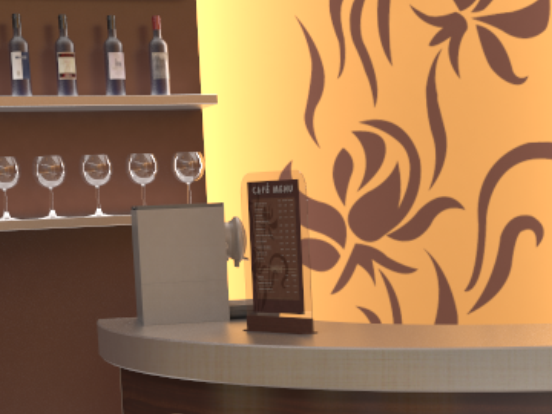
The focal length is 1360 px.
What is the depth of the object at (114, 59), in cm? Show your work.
Edge pixels: (112, 14), (116, 95)
Actual span ≈ 29.6 cm
Span in pixels = sqrt((116 - 112)^2 + (95 - 14)^2) = 81 px
Depth = focal length * actual span / span in pixels = 1360 * 29.6 / 81 = 497.0 cm
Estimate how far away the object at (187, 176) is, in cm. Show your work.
Edge pixels: (188, 150), (189, 203)
Actual span ≈ 19.6 cm
Span in pixels = sqrt((189 - 188)^2 + (203 - 150)^2) = 53 px
Depth = focal length * actual span / span in pixels = 1360 * 19.6 / 53 = 502.9 cm
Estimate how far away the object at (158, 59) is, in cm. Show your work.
Edge pixels: (157, 14), (160, 95)
Actual span ≈ 29.6 cm
Span in pixels = sqrt((160 - 157)^2 + (95 - 14)^2) = 81 px
Depth = focal length * actual span / span in pixels = 1360 * 29.6 / 81 = 497.0 cm
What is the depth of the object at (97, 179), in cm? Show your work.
Edge pixels: (95, 154), (95, 217)
Actual span ≈ 22.8 cm
Span in pixels = 217 - 154 = 63 px
Depth = focal length * actual span / span in pixels = 1360 * 22.8 / 63 = 492.2 cm
